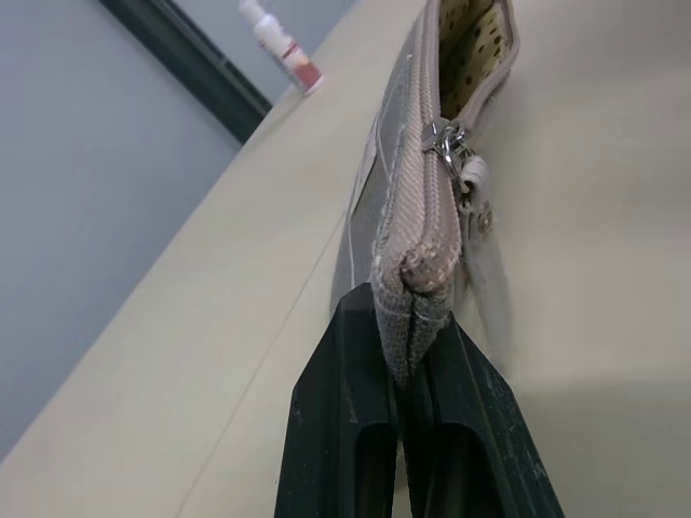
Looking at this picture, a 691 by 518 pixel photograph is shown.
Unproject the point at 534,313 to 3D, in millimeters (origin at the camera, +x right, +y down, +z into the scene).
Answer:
(61, 17, 138)

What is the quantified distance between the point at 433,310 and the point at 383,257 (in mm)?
11

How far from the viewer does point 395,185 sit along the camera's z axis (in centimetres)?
7.8

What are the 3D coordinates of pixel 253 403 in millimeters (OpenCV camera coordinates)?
(-48, 74, 223)

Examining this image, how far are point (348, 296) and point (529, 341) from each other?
80mm

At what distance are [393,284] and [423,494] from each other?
0.033 metres

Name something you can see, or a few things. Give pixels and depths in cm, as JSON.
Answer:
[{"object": "bottle", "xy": [279, 44], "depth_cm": 55.5}]

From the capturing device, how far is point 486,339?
141mm

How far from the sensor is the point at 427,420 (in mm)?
62

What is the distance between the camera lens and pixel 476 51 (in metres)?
0.145

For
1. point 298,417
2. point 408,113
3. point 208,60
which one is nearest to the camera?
point 298,417

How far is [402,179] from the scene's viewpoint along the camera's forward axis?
7.7cm

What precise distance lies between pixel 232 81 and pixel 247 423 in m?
0.875

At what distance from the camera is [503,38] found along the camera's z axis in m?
0.141

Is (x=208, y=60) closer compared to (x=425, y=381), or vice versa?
(x=425, y=381)

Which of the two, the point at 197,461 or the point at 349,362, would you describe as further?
the point at 197,461

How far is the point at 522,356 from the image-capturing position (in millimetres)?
132

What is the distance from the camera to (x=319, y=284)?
255 millimetres
